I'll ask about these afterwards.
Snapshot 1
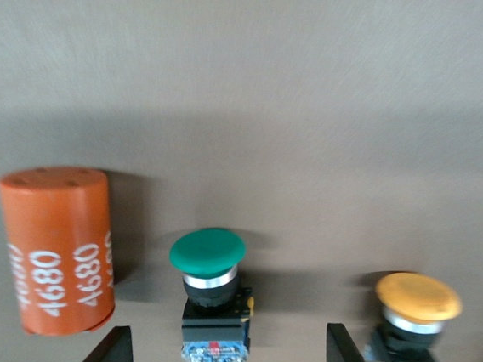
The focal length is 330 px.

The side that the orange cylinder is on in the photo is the left.
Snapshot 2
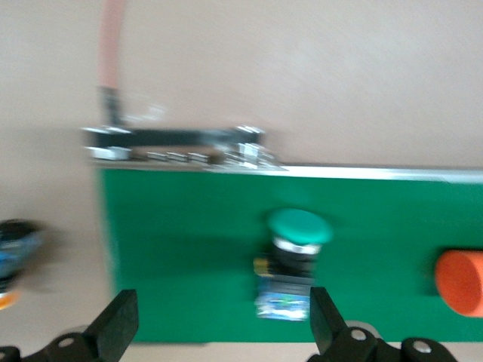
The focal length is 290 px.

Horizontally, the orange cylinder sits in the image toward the right.
